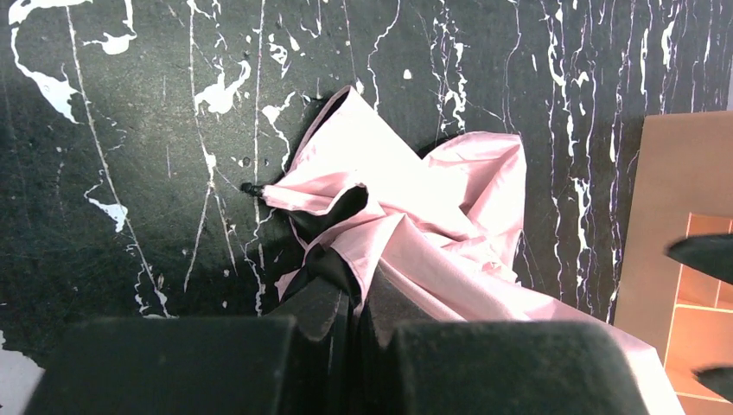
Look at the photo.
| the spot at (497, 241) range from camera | 18.8 cm |
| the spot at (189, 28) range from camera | 11.2 cm |
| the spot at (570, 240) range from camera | 27.6 cm |
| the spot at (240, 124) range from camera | 12.5 cm |
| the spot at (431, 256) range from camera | 14.4 cm |
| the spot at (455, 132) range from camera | 18.6 cm |
